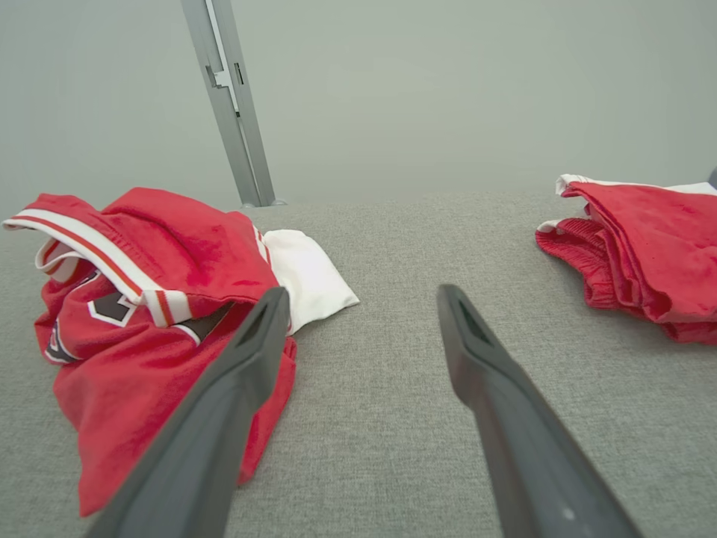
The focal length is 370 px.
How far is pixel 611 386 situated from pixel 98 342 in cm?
27.1

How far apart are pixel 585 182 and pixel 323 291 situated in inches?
8.69

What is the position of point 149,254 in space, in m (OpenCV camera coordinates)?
(-0.124, -0.008, 0.212)

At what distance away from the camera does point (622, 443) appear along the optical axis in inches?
6.97

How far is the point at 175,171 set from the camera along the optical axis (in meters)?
0.74

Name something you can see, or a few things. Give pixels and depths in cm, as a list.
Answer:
- folded garment [678,262]: 21.8 cm

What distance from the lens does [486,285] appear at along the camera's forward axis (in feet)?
0.91

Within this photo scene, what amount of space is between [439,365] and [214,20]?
671mm

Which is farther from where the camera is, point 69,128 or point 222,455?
point 69,128

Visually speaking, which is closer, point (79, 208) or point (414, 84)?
point (79, 208)

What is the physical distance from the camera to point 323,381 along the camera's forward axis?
21.5cm

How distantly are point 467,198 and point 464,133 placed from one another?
35.1 centimetres

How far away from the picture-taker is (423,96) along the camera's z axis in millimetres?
674

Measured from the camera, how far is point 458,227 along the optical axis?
0.36m

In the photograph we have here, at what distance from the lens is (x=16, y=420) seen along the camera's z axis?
0.682 feet

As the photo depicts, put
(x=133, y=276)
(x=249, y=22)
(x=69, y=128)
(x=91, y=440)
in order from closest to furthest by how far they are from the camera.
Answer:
(x=91, y=440) < (x=133, y=276) < (x=249, y=22) < (x=69, y=128)

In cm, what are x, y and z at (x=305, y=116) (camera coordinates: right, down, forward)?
(-10.0, -28.7, 68.8)

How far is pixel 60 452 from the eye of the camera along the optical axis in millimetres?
191
